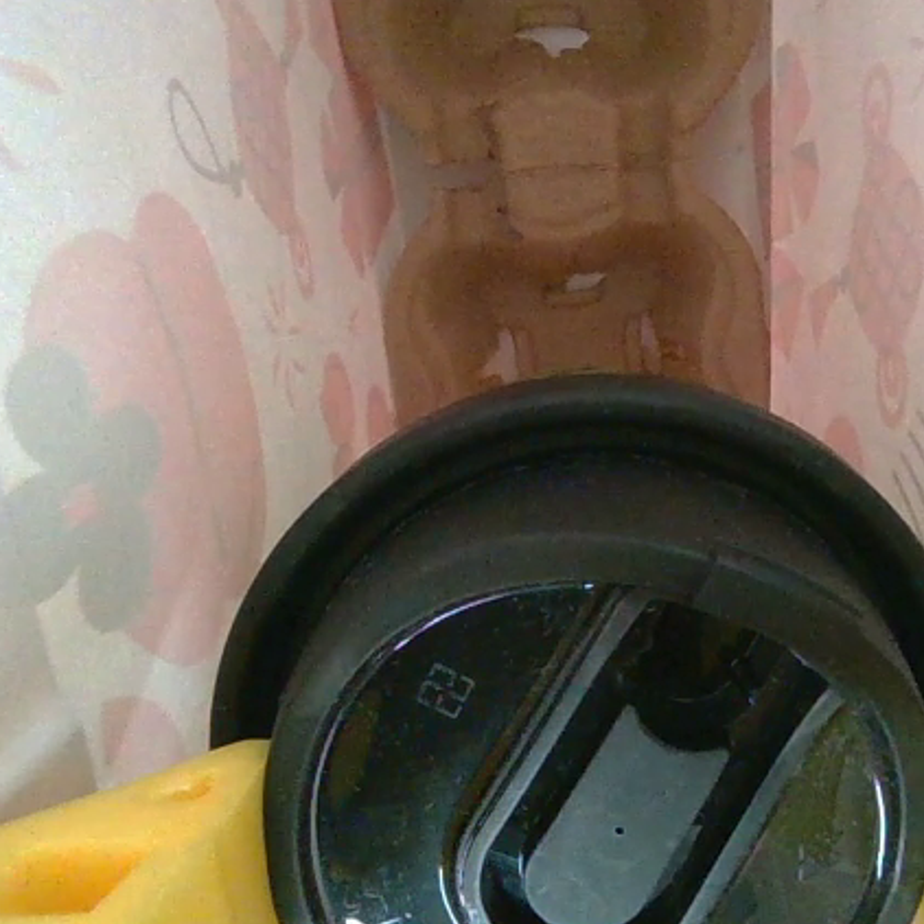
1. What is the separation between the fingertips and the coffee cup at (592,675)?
2.1 cm
